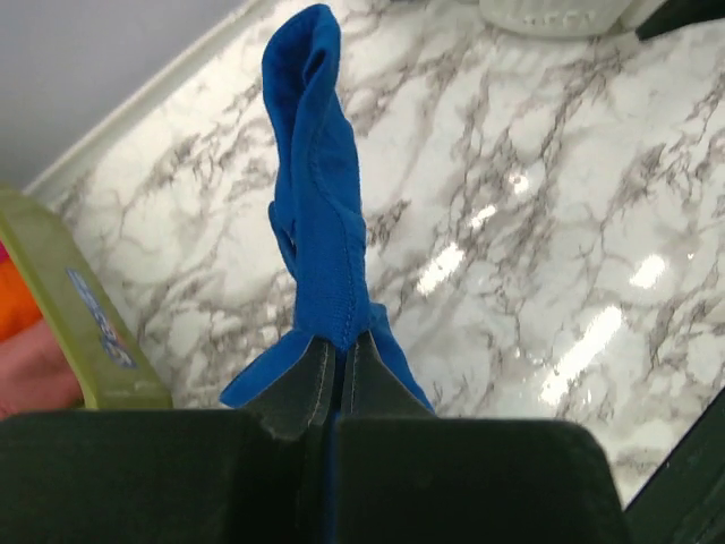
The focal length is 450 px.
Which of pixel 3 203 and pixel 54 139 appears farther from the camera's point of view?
pixel 54 139

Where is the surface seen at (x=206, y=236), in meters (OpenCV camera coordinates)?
(-0.188, -0.049, 0.524)

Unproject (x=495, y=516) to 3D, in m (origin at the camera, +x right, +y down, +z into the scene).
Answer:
(0.009, 0.016, 0.029)

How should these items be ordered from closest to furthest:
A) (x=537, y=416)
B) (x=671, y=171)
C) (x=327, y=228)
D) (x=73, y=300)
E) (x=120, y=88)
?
1. (x=327, y=228)
2. (x=73, y=300)
3. (x=537, y=416)
4. (x=671, y=171)
5. (x=120, y=88)

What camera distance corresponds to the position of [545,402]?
46.1 cm

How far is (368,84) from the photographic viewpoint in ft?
1.825

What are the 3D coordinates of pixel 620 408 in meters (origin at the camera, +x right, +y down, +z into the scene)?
(0.264, 0.136, 0.455)

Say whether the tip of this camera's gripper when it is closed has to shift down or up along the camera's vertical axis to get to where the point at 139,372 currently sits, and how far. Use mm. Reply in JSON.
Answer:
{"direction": "down", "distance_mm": 73}

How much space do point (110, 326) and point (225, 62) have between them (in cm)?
36.6

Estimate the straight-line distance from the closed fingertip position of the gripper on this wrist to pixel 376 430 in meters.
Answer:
0.117

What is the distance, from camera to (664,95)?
0.530 m

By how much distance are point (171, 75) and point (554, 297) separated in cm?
55.2

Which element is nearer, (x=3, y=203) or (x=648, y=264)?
(x=3, y=203)

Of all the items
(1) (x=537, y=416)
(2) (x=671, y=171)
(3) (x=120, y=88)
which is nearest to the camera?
(1) (x=537, y=416)

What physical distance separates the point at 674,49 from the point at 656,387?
0.413 metres

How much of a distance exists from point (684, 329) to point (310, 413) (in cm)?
52.7

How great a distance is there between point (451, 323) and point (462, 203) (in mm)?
141

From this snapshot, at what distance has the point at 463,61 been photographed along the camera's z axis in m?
0.556

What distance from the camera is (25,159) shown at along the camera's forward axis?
0.527m

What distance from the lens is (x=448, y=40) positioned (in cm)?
56.4

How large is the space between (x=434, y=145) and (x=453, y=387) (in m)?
0.282

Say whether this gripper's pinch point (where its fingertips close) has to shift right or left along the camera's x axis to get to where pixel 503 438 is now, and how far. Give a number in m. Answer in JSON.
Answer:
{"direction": "right", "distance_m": 0.016}

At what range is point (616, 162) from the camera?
514 millimetres

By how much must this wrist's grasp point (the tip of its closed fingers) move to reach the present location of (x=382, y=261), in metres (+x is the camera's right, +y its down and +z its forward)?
(0.025, -0.037, 0.355)

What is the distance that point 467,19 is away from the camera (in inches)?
22.41

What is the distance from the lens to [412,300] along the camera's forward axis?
0.493 meters
